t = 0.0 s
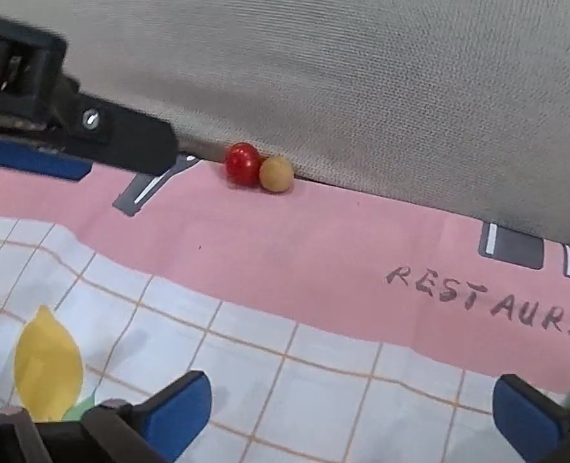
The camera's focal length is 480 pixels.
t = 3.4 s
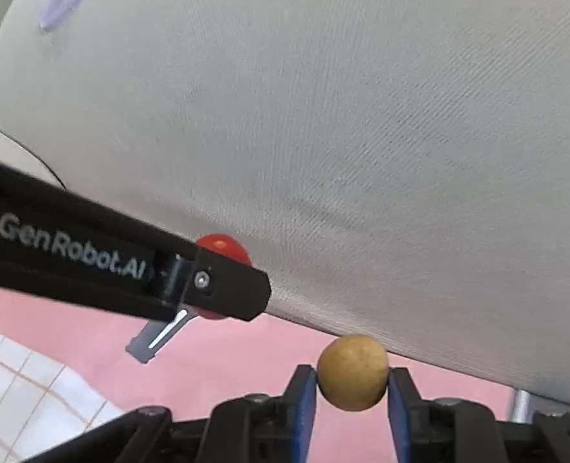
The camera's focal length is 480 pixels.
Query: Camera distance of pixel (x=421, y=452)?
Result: 9.1 centimetres
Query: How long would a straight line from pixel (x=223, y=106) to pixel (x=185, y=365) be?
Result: 17.4 centimetres
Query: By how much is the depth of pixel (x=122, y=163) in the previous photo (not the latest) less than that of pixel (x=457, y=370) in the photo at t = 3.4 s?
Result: 14.1 centimetres
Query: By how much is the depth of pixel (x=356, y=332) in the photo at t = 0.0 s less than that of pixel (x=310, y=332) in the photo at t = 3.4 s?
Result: 7.0 centimetres
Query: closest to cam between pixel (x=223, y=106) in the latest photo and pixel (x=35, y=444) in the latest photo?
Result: pixel (x=35, y=444) in the latest photo
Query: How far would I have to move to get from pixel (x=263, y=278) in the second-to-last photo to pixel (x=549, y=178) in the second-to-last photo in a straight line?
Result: 20.0 centimetres
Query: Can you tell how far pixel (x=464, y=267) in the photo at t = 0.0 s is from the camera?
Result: 28.9 centimetres
